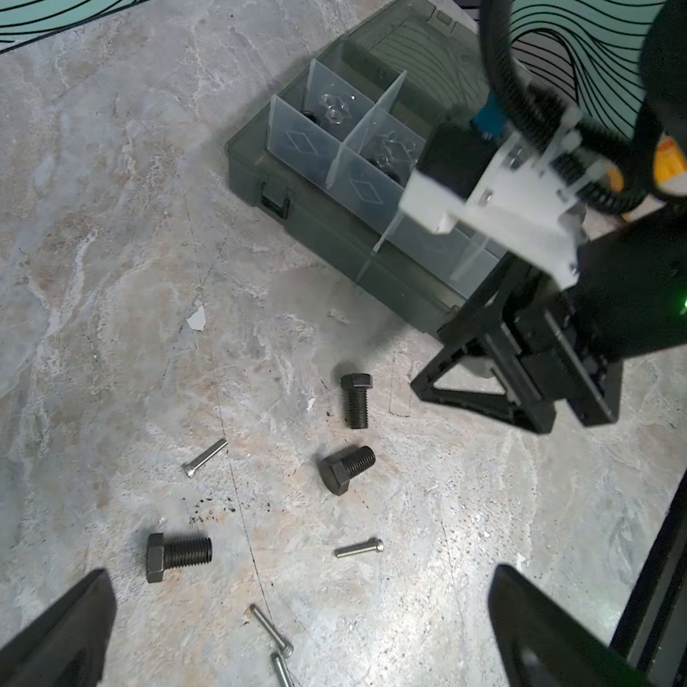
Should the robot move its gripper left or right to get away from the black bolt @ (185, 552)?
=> right
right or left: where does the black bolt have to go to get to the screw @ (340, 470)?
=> right
